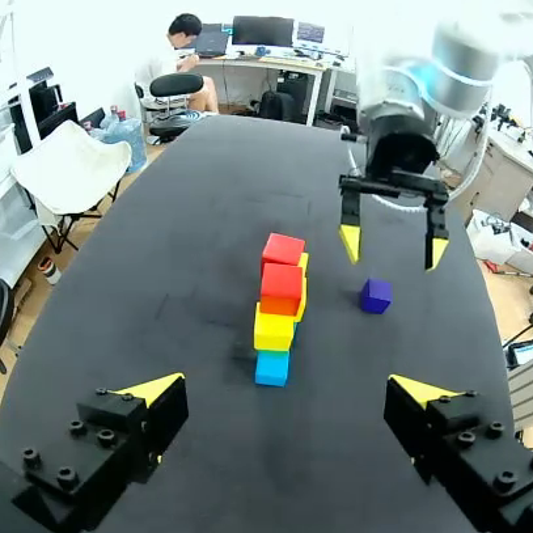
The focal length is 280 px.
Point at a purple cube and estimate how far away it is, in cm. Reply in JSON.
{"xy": [375, 297], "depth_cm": 32.3}
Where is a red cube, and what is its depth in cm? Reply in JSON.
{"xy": [282, 279], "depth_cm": 21.2}
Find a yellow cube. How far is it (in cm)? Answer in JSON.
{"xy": [274, 330], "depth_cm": 21.6}
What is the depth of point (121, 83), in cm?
174.3
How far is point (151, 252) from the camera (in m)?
0.362
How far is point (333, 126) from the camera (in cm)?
226.1
